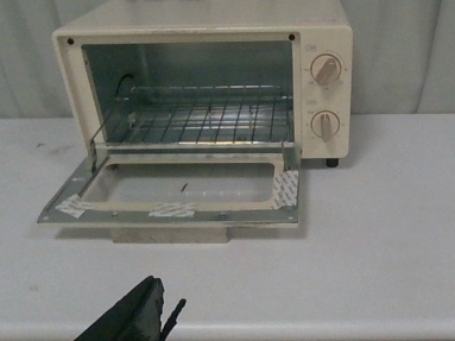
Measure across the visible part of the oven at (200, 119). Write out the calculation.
Physical size ≈ 34.4 cm
Opposite edges: (76, 119), (349, 119)
Apparent size = 349 - 76 = 273 px
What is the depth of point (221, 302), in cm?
45.1
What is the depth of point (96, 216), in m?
0.519
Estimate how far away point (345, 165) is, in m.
0.682
